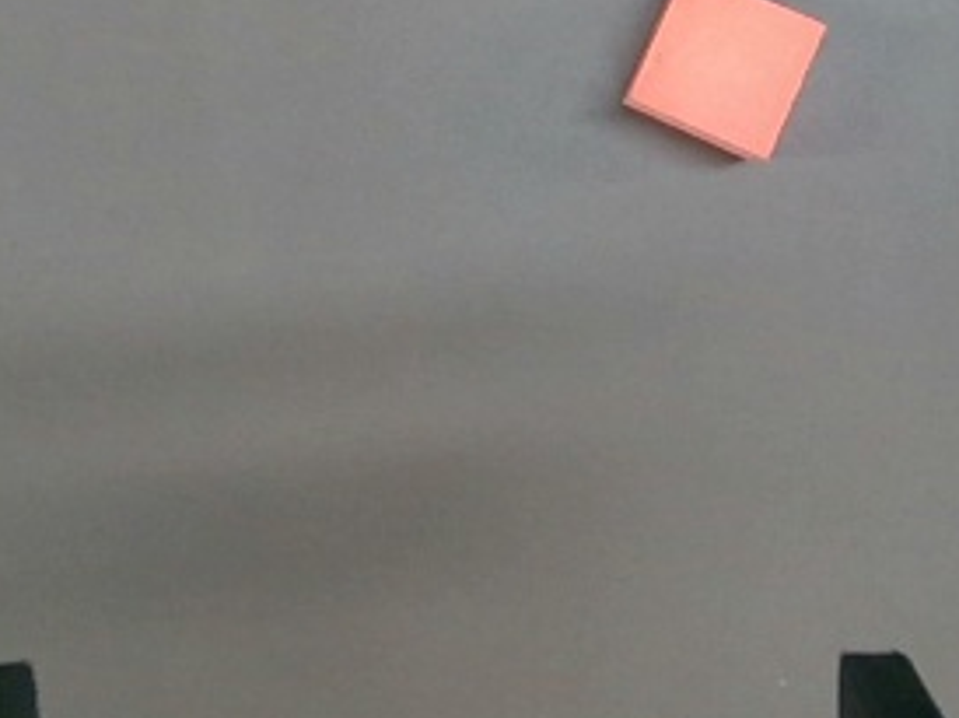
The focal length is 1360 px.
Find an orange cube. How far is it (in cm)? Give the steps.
Pixel: (726, 64)
Edges: (648, 32), (795, 98)
Size in pixels = √((795 - 648)² + (98 - 32)²) = 161 px
Physical size ≈ 6.5 cm
Distance = focal length · physical size / size in pixels = 1360 · 6.5 / 161 = 54.9 cm
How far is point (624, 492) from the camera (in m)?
0.616
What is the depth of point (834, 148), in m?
0.608
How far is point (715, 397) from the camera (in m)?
0.613
